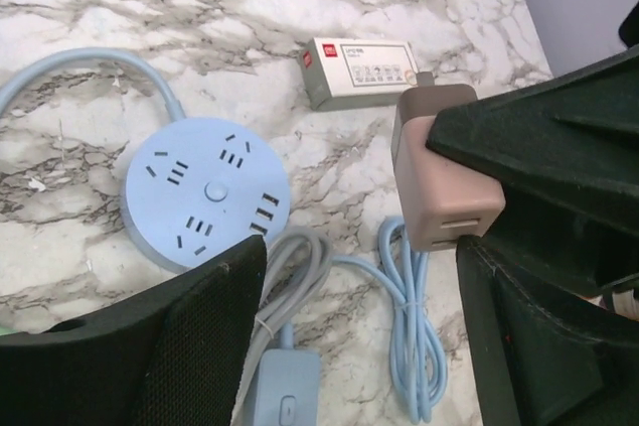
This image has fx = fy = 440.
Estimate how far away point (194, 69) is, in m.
0.340
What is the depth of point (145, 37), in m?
0.324
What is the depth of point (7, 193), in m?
0.253
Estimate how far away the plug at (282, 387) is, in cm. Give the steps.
Actual size ≈ 4.6 cm
Edges: (252, 386), (318, 390)
Apparent size = √((318 − 252)² + (390 − 386)²) = 66 px
Depth = focal length × actual size ÷ apparent size = 440 × 4.6 ÷ 66 = 30.7 cm
